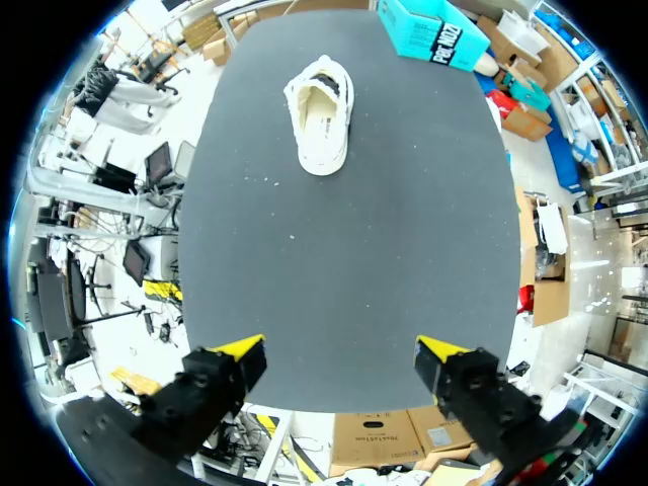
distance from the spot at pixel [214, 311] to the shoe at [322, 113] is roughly 40.3 cm
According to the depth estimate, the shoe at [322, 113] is 30.9 cm from the camera.
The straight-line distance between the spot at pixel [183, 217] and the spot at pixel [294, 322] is 30.2 cm.
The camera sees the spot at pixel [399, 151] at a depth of 32.7 cm.
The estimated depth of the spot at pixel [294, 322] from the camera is 32.9 cm.
